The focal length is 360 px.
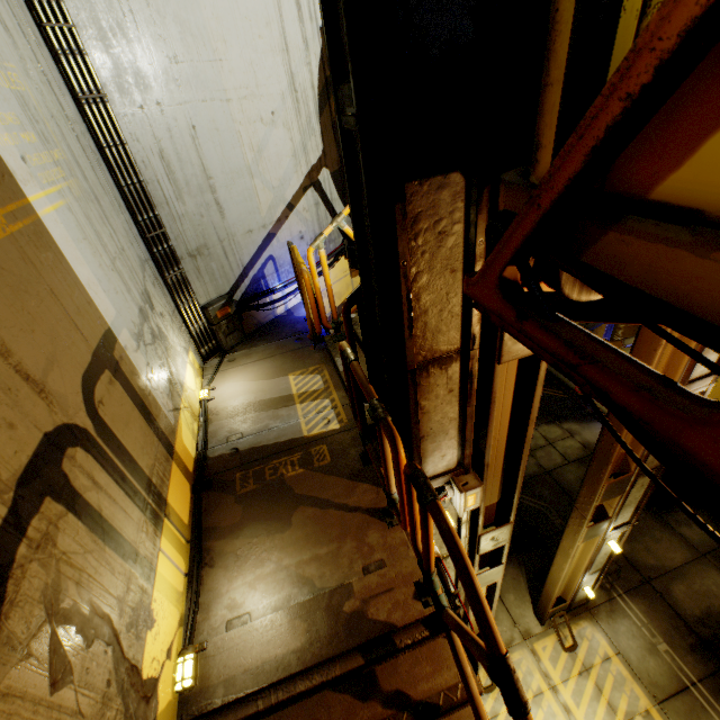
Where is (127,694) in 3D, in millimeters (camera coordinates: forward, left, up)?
(2012, 1298, -1870)

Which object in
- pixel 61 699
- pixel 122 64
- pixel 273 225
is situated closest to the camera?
pixel 61 699

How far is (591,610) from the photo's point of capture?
24.2ft

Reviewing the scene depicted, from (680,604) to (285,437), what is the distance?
8895 millimetres

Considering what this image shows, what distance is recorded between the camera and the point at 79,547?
198 cm

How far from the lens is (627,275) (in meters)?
1.11

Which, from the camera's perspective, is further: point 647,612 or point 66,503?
point 647,612

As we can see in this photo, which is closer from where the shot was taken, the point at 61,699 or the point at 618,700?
the point at 61,699

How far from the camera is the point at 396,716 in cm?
238

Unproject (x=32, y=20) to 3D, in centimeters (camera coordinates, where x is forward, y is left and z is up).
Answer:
(335, 305, 316)

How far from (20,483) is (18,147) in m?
2.37

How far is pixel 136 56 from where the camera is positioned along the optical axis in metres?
4.09

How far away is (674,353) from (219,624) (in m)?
4.76

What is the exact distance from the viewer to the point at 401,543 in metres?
3.04

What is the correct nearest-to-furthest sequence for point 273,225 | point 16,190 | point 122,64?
point 16,190, point 122,64, point 273,225

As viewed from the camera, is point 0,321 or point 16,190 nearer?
point 0,321

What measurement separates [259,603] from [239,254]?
15.7 ft

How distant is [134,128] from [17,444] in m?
4.12

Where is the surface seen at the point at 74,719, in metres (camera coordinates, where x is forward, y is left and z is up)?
(1.64, 1.30, -1.64)

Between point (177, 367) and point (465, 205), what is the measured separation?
3.88 metres

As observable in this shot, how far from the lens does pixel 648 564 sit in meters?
7.89

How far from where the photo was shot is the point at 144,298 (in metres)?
4.07

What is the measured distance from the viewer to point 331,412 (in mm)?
4441
